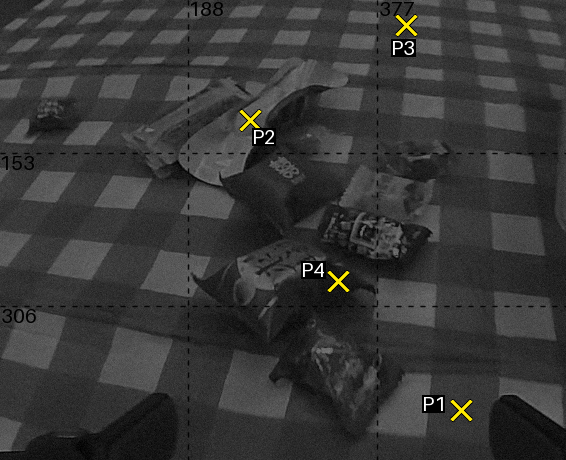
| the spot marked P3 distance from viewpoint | 48.0 centimetres |
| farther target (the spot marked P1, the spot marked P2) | the spot marked P2 |
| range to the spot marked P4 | 24.8 centimetres |
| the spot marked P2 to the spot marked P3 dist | 23.1 centimetres |
